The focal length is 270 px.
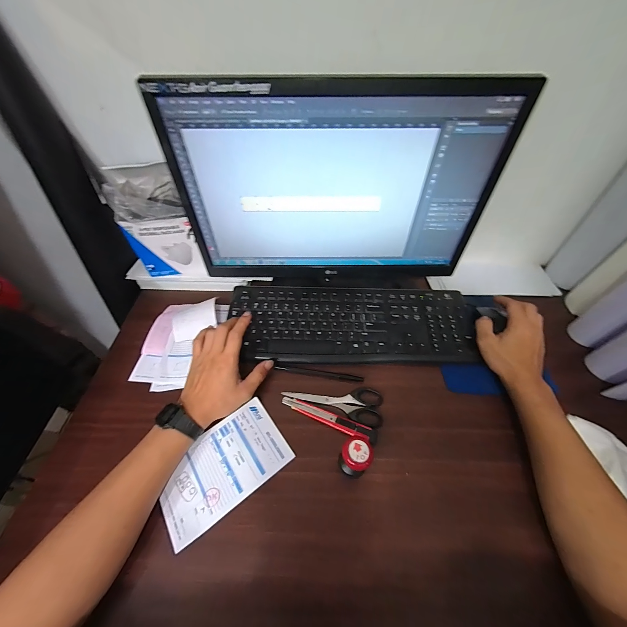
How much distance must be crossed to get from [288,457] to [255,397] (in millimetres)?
100

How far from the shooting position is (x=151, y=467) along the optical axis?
0.319 m

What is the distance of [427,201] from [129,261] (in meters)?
0.561

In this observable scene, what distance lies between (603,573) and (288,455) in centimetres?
34.0

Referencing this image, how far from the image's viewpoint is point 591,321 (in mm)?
469

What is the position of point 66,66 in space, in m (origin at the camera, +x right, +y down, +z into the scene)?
(-0.334, -0.333, 0.361)

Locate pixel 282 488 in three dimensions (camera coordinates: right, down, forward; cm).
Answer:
(-4.1, 22.7, 34.8)

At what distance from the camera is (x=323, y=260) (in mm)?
471

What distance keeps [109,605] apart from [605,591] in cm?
49.3

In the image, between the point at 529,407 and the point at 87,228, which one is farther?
the point at 87,228

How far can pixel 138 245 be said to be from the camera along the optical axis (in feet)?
1.542

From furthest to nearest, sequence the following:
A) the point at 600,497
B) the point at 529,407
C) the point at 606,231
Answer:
the point at 606,231
the point at 529,407
the point at 600,497

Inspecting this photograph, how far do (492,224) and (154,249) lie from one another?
0.691 m

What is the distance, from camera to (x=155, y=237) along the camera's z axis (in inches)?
18.13

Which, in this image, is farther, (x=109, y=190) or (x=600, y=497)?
(x=109, y=190)

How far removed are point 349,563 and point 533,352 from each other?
38.6cm

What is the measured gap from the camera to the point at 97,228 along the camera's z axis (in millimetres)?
477

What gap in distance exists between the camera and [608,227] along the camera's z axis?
18.08 inches

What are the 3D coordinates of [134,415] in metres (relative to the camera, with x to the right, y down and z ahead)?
(-0.282, 0.162, 0.422)

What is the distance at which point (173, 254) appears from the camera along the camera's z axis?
0.490 meters

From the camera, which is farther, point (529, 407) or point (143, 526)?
point (529, 407)

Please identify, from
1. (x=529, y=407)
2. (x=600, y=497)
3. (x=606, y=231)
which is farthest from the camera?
(x=606, y=231)

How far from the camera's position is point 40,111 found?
1.236 feet
